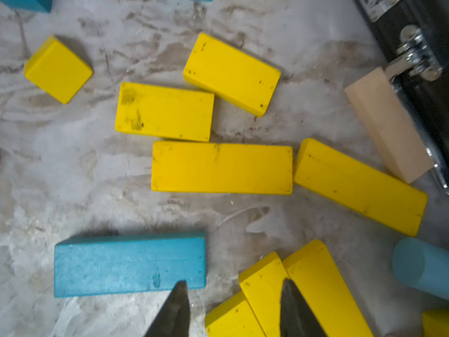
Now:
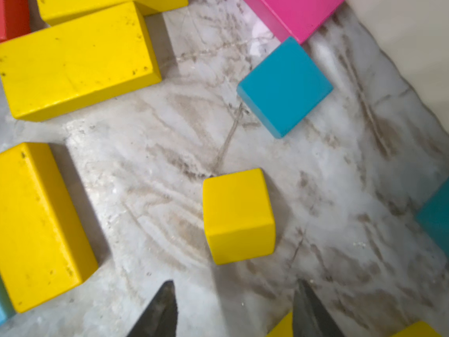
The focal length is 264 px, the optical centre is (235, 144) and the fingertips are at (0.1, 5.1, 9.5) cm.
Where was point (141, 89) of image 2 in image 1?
out of view
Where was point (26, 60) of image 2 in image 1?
out of view
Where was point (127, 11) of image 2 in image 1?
out of view
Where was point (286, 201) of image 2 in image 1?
[81, 41]
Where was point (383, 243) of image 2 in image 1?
[151, 20]
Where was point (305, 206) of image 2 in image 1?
[94, 35]
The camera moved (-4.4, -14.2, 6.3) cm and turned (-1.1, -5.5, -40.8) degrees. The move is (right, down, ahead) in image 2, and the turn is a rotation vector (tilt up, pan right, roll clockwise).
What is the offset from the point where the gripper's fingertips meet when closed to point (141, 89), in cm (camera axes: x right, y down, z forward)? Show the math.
Same point in image 1: out of view, so can't triangulate
Estimated depth ≈ 12.4 cm
Right of the camera ≈ -4.4 cm
Down from the camera ≈ -2.4 cm
From the fingertips = (right, down, depth) - fingertips = (-4.4, -2.4, 12.4) - (0.1, 5.1, 9.5) = (-4.5, -7.5, 2.9) cm
Between the fingers? no
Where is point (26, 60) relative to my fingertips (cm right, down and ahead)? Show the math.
Same point in image 1: out of view, so can't triangulate
Estimated depth ≈ 10.8 cm
Right of the camera ≈ -8.5 cm
Down from the camera ≈ -3.2 cm
From the fingertips = (right, down, depth) - fingertips = (-8.5, -3.2, 10.8) - (0.1, 5.1, 9.5) = (-8.6, -8.3, 1.3) cm
Between the fingers? no
